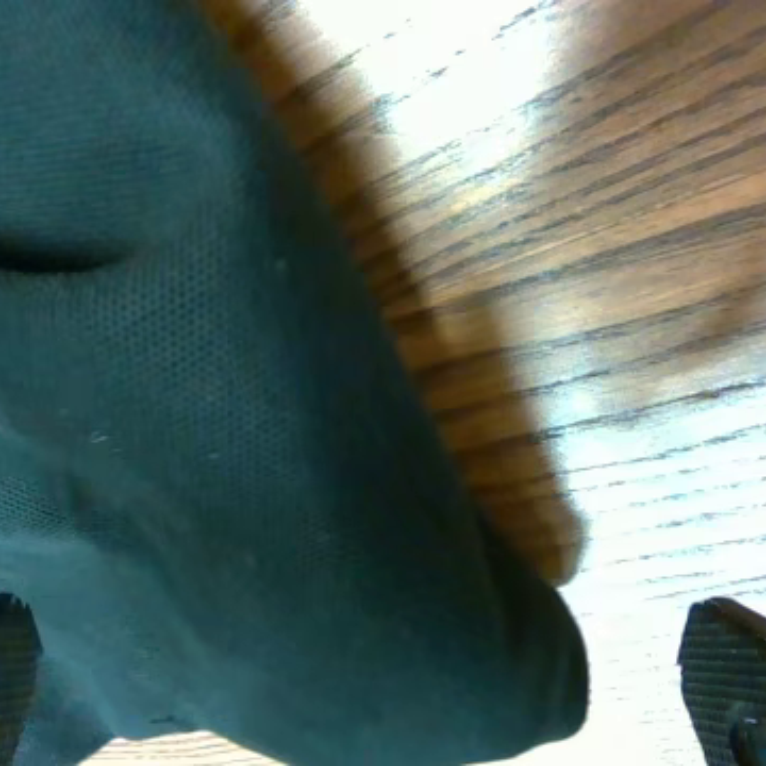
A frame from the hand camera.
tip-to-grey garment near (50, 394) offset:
0.052 meters left / 0.021 meters up / 0.032 meters forward.
